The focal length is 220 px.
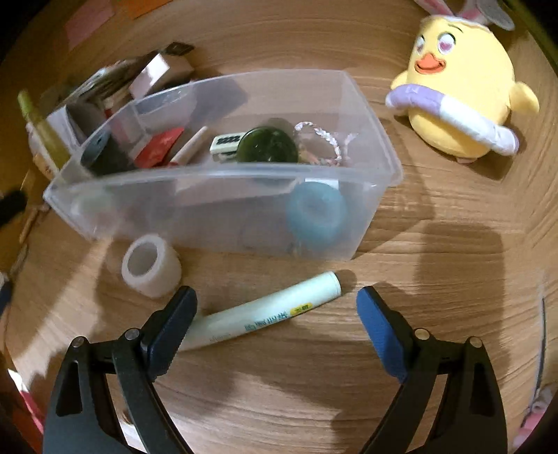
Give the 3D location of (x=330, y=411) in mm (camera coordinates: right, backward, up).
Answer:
(29, -79, -93)

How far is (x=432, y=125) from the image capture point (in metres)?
0.148

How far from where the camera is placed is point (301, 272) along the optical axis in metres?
0.129

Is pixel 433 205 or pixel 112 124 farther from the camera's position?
pixel 112 124

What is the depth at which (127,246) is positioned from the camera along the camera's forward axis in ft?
0.511

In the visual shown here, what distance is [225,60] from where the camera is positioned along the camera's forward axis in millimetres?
235

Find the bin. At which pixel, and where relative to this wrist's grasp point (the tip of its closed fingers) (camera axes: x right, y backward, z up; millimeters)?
(380, 139), offset (45, 50, 76)

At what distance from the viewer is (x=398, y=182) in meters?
0.066

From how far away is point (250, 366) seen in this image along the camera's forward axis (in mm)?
99

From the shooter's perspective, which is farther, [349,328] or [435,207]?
[435,207]

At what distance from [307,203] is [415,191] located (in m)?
0.130

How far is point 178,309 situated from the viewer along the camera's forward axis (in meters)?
0.088

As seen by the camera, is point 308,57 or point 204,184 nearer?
point 204,184

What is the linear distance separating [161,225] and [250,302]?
0.073 meters

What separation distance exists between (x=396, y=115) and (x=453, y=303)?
25.9cm

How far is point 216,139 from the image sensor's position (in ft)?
0.640

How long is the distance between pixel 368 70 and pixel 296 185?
0.284m

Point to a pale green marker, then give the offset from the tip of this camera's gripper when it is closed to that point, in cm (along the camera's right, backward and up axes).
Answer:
(265, 313), offset (-0.6, 2.4, -0.5)

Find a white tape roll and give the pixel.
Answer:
(150,267)

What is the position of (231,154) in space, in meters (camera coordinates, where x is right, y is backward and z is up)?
(-0.041, -0.189, 0.072)
